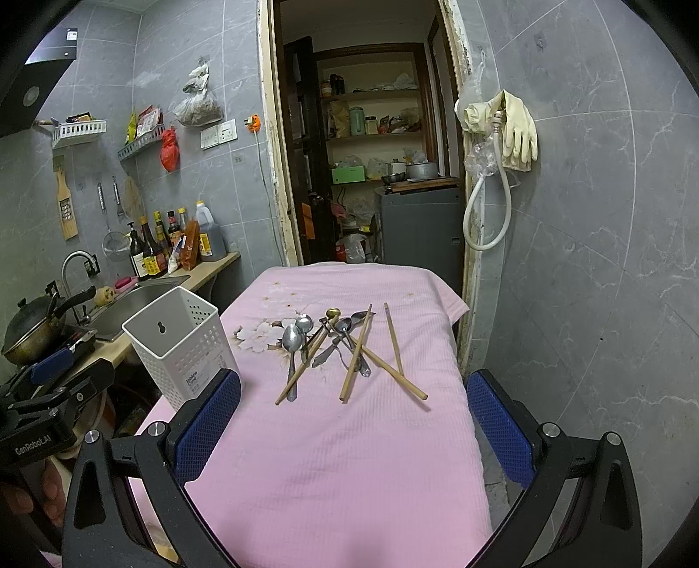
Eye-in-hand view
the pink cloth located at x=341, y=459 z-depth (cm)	26.0
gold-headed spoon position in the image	x=333, y=313
